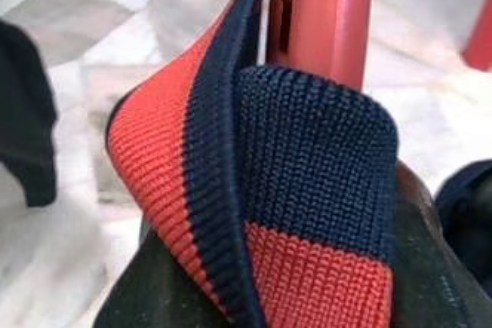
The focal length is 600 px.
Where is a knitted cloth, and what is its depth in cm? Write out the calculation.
Pixel: (257, 169)
Edges: (190, 274), (396, 146)
Span in pixels = √((396 - 190)² + (274 - 146)²) = 243 px
Actual span ≈ 2.6 cm
Distance from the camera = focal length × actual span / span in pixels = 600 × 2.6 / 243 = 6.4 cm
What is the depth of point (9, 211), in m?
1.044
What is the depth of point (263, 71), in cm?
6.2
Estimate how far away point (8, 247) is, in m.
1.008
